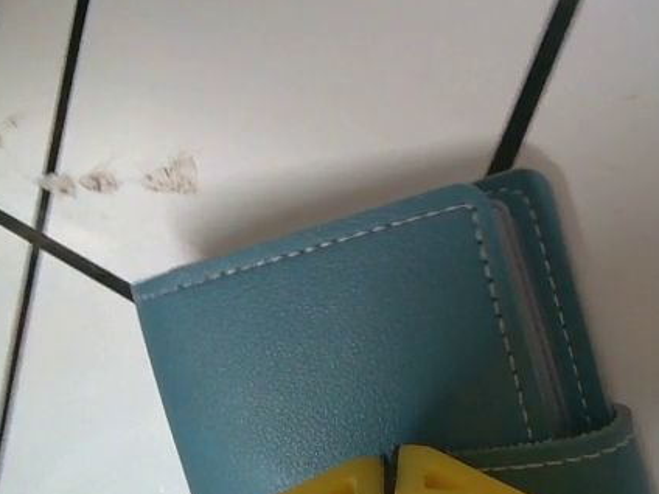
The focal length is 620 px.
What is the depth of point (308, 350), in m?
0.103
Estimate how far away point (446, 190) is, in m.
0.096
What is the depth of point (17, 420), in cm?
16.4
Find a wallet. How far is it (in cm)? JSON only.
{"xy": [417, 319], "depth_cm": 9.7}
